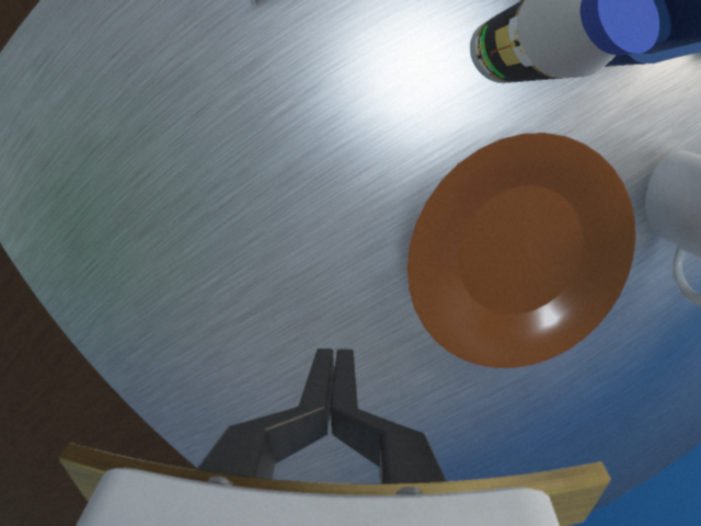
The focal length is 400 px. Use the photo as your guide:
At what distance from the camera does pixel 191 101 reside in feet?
0.831

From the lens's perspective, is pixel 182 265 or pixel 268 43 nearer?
pixel 268 43

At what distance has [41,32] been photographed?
0.739 feet

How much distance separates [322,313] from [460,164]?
0.504 ft

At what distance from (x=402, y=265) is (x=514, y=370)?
150 mm

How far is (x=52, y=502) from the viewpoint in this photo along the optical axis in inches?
59.70

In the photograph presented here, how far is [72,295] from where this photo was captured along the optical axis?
313mm

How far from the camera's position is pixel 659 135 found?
0.251 metres

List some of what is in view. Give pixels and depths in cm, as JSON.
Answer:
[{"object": "bottle", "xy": [561, 37], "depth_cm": 13.1}, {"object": "plate", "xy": [521, 250], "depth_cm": 28.7}]

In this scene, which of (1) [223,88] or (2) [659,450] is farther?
(2) [659,450]

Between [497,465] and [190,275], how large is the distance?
36.7 centimetres

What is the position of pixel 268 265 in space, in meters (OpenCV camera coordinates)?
(-0.061, 0.002, 0.299)

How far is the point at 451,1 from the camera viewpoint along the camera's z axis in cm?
22.5

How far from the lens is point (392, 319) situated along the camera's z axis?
31.5cm

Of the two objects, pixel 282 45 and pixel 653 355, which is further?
pixel 653 355

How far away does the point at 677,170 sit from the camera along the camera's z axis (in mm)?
236

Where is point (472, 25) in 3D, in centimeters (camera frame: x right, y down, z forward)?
(8.0, -16.0, 23.1)

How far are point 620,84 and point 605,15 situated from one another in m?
0.186
